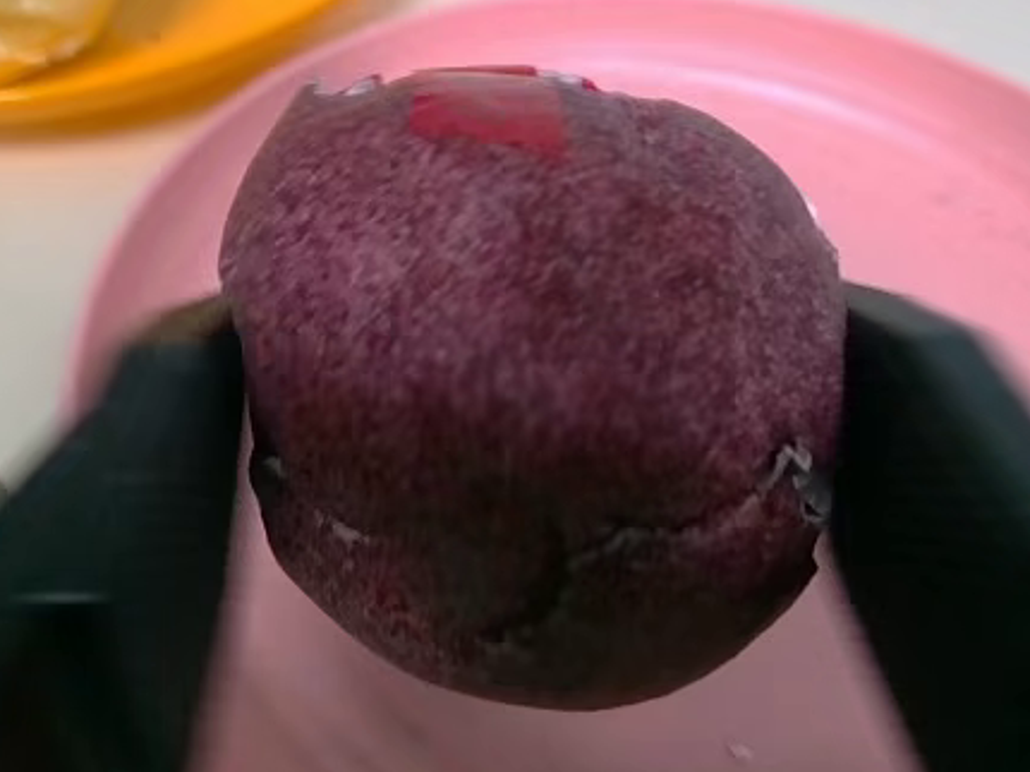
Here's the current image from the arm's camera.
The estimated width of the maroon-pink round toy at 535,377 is 5.0cm.
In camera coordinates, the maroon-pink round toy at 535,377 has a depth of 7.0cm.
